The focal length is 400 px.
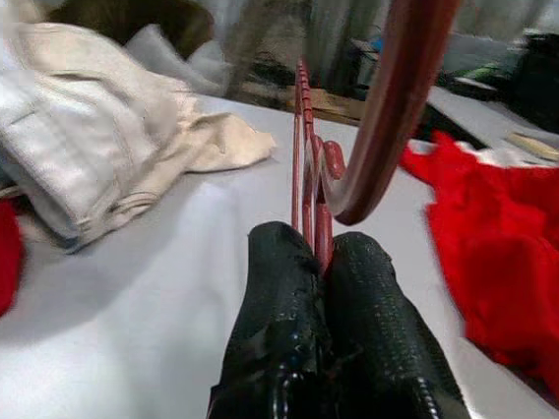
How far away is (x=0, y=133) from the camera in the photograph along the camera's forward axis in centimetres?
22.0

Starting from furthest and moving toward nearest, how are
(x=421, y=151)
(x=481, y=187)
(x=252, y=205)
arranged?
(x=421, y=151) → (x=481, y=187) → (x=252, y=205)

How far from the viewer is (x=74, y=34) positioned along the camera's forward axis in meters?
0.339

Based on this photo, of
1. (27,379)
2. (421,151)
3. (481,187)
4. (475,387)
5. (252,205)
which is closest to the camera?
(27,379)

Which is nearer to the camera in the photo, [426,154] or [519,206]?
[519,206]

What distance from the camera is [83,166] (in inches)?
9.76

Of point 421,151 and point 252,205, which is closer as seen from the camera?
point 252,205

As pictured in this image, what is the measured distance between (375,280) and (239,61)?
1.317 m

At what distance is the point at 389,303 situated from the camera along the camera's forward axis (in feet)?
0.217

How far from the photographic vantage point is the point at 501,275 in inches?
12.26

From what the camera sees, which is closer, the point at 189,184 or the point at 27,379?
the point at 27,379

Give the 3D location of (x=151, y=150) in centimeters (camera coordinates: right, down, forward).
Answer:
(-10.5, -4.8, 32.9)

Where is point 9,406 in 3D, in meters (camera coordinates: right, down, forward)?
(-0.126, 0.092, 0.190)

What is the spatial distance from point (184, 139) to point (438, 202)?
1.030ft

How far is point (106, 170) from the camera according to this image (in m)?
0.269

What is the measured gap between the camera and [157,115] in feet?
1.108

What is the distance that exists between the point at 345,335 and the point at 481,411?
23.8 cm

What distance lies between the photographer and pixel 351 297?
0.229 ft

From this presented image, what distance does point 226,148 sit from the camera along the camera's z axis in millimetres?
468

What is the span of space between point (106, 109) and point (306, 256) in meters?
0.253

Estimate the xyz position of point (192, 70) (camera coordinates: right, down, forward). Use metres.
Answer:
(-0.260, -0.415, 1.197)

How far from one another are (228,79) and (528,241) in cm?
112.2

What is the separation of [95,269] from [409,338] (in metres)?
0.261
